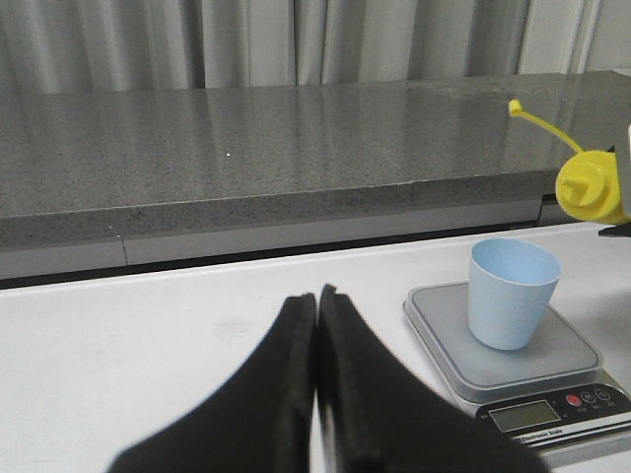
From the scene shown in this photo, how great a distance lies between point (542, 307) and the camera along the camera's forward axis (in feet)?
1.373

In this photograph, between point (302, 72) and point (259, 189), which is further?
point (302, 72)

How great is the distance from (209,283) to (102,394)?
0.185m

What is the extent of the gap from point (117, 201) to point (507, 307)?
45.1 centimetres

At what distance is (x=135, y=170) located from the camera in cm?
67.7

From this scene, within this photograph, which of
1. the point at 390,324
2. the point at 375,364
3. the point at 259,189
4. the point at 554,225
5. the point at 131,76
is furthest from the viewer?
the point at 131,76

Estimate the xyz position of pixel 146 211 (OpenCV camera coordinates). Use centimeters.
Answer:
(-20.5, -0.4, 58.5)

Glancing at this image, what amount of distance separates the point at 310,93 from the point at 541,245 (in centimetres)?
62.4

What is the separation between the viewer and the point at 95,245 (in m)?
0.599

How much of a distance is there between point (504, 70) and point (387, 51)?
12.92 inches

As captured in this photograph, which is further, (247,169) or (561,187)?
(247,169)

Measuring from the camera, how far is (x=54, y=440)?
40.3 cm

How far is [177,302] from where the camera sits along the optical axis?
22.41 inches

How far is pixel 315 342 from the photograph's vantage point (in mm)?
111

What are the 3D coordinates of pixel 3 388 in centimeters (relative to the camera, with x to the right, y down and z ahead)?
(-29.1, 16.2, 45.2)

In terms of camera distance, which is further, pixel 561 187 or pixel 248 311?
pixel 248 311

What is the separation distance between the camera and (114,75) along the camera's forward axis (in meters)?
1.097

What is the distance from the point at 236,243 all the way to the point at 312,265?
0.105m

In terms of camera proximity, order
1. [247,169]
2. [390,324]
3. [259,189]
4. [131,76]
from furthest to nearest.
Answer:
[131,76]
[247,169]
[259,189]
[390,324]

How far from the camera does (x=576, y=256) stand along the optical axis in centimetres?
66.0

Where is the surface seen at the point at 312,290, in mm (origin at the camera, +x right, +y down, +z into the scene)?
(-5, 92, 590)

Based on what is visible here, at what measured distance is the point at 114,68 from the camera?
3.568 feet

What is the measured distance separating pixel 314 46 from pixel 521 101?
0.483 meters
